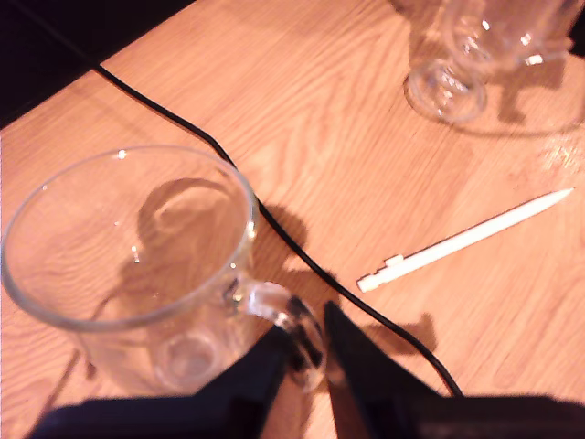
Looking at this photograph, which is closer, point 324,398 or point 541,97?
point 324,398

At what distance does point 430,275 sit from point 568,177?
0.116 meters

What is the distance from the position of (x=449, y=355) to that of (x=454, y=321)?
19mm

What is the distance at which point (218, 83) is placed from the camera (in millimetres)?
289

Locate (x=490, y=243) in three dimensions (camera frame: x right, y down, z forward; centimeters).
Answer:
(11.4, 1.0, 25.2)

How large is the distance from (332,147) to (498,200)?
4.35 inches

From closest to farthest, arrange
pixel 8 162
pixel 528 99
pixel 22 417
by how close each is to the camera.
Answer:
1. pixel 22 417
2. pixel 8 162
3. pixel 528 99

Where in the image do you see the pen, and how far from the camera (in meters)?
(467, 240), 0.247 meters

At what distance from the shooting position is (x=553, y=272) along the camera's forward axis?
24.7 cm

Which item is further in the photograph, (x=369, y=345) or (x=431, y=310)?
(x=431, y=310)

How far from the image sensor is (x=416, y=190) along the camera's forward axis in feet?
0.863

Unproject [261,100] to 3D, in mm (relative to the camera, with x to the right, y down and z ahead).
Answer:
(-28, -88, 285)

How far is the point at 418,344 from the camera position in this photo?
0.226 metres

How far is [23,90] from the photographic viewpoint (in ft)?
0.921

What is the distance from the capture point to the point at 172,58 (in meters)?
0.296

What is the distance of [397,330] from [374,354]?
0.140 metres

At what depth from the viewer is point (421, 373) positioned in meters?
0.226

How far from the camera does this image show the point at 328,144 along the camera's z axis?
0.274 metres
